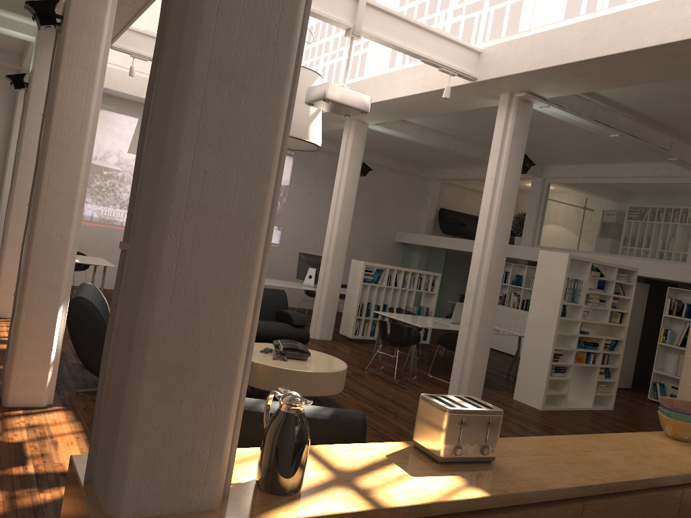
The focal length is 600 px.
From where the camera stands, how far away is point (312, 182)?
1872cm

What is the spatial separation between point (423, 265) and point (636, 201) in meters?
7.14

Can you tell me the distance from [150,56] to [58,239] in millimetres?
6107

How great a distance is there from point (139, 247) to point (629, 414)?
11180 mm

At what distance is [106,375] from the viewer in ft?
7.43

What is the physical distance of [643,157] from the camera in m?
13.7

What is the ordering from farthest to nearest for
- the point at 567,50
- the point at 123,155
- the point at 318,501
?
the point at 123,155 → the point at 567,50 → the point at 318,501

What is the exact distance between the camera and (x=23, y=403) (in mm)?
6144

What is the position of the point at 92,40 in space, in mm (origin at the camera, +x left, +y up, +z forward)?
(2589, 2230, 6114)

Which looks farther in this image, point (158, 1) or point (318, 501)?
point (158, 1)

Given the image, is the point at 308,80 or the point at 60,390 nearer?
the point at 60,390

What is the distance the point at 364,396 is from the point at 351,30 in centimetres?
521

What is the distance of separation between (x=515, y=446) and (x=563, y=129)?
33.4 feet

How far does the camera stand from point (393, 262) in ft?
68.0

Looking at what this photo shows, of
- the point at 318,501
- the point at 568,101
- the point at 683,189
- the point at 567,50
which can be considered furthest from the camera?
the point at 683,189

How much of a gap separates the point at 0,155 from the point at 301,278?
7918 mm

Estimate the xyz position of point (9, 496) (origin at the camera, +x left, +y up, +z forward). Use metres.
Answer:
(2.43, -1.72, 4.33)

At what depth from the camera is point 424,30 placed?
8490mm

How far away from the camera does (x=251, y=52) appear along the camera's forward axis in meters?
2.07

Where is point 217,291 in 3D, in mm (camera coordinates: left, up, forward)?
(449, -112, 2100)

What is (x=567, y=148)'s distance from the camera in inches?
552

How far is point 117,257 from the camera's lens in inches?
627

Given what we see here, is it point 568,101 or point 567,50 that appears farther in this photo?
point 568,101
